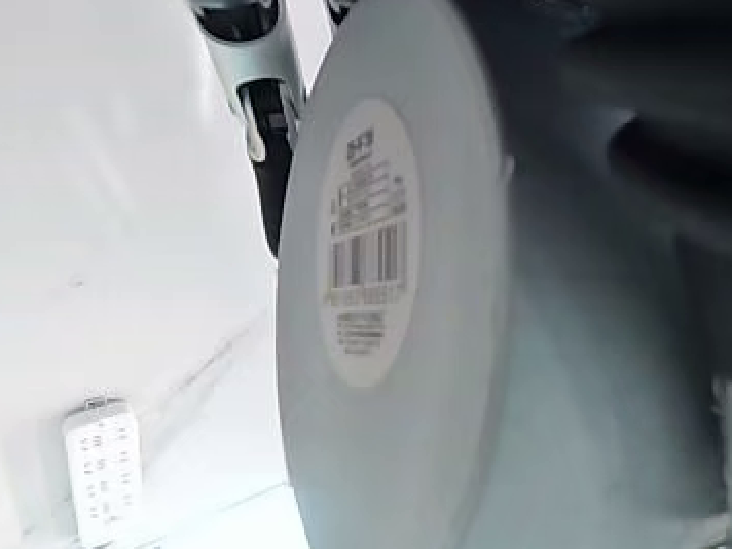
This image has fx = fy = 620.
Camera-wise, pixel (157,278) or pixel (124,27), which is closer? Pixel (124,27)
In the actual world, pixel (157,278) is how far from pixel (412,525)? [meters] 0.614 m
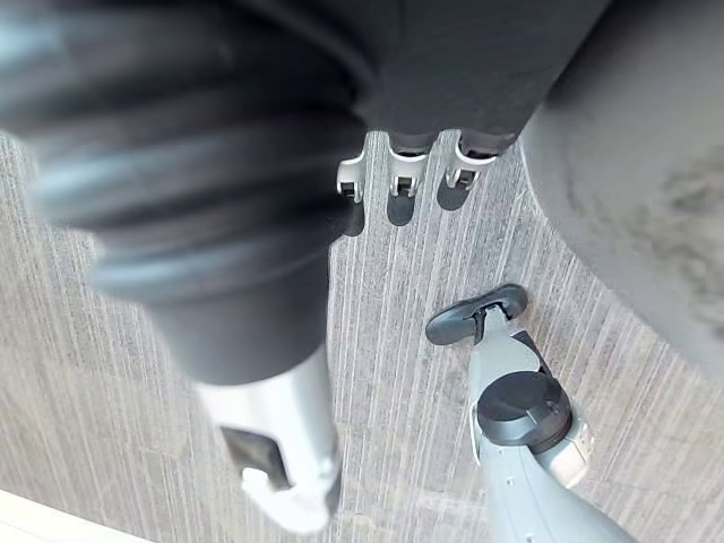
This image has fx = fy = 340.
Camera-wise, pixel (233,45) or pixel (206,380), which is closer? Pixel (233,45)
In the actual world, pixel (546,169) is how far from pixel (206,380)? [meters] 0.144 m
